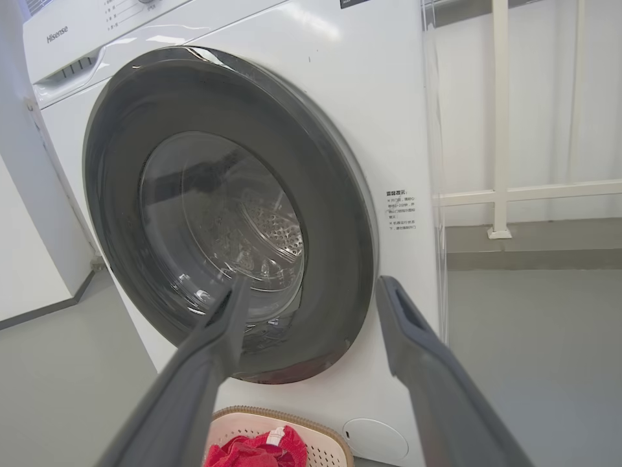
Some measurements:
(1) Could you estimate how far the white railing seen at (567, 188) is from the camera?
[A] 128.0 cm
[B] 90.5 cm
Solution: [B]
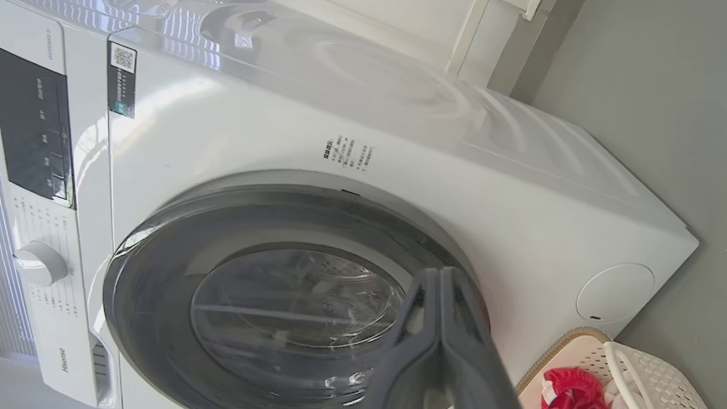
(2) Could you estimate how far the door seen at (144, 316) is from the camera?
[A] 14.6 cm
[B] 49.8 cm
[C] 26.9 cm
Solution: [B]
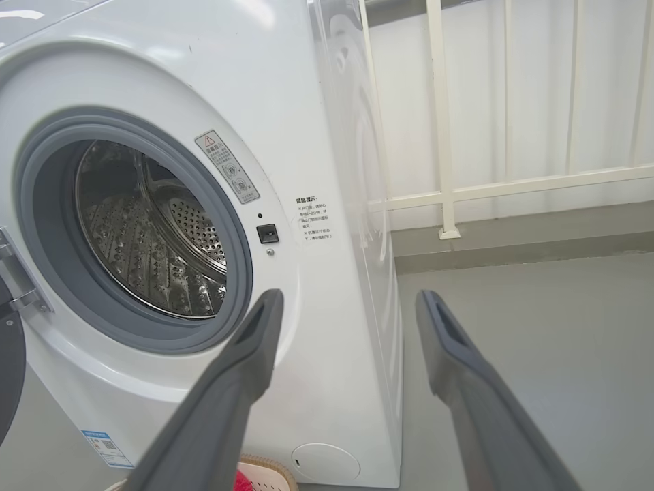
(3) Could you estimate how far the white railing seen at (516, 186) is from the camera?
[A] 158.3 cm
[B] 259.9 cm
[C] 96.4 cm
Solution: [C]
